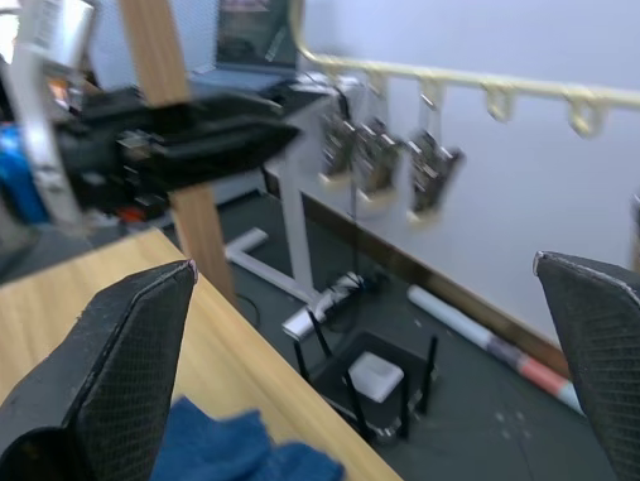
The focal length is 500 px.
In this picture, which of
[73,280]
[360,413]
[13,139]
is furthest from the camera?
[360,413]

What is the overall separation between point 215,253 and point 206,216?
48 mm

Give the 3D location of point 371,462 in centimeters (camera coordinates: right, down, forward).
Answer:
(3.6, 15.5, 35.0)

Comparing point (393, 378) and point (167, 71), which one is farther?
point (393, 378)

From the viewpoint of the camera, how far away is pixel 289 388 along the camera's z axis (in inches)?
16.24

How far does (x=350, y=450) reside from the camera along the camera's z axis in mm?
361

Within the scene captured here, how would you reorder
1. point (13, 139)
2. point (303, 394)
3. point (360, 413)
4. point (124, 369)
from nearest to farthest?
point (124, 369), point (13, 139), point (303, 394), point (360, 413)

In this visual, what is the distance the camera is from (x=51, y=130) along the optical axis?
0.22 meters

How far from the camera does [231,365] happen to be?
0.44 metres

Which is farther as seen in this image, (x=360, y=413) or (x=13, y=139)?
(x=360, y=413)

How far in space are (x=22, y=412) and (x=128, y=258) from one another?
0.58 metres

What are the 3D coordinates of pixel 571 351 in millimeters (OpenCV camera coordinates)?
(48, 21, 93)

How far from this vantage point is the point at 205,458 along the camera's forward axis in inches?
14.04

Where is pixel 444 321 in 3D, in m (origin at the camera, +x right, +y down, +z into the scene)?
(0.334, 0.215, 1.327)

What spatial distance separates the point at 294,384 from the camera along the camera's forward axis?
414mm

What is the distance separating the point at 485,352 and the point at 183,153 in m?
1.16

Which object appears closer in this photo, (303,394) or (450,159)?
(450,159)

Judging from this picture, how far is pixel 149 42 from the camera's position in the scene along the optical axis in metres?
0.46

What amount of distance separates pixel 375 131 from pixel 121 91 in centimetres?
12.9

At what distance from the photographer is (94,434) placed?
6.3 centimetres

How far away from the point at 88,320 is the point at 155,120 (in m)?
0.18

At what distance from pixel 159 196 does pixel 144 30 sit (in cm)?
29.2

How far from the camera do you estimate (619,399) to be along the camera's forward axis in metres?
0.08
